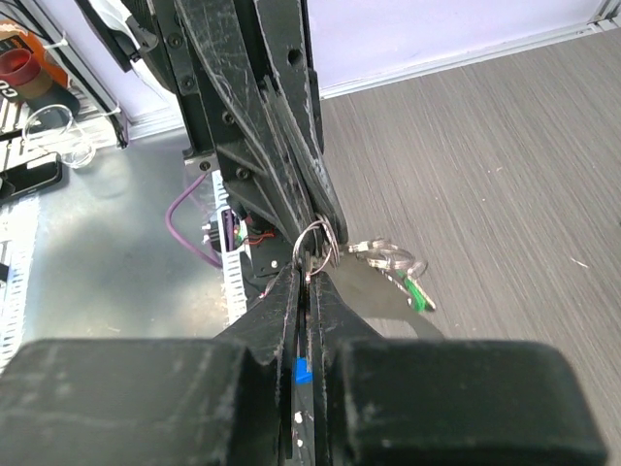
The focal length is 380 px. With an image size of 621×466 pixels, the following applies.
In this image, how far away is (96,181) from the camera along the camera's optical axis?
712 mm

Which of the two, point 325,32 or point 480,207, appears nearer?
point 480,207

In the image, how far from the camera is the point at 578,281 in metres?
0.526

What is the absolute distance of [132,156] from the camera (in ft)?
2.387

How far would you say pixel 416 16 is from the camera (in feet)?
2.271

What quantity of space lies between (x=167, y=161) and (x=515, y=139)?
622mm

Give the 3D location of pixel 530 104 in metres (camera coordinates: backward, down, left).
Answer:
(-0.667, -0.227, -0.387)

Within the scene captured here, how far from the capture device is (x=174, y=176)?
69.4 cm

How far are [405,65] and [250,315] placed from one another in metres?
0.788

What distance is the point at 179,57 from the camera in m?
0.170

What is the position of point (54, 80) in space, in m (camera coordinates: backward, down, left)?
(-0.757, -0.307, 0.518)

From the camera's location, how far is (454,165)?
2.073ft

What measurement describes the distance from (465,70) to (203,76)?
27.21 inches

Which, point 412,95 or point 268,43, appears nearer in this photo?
point 268,43

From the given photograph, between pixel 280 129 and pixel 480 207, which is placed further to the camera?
pixel 480 207

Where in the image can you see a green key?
(417, 292)

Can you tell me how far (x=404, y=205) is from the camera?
0.612m

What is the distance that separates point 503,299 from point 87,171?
75.6 centimetres
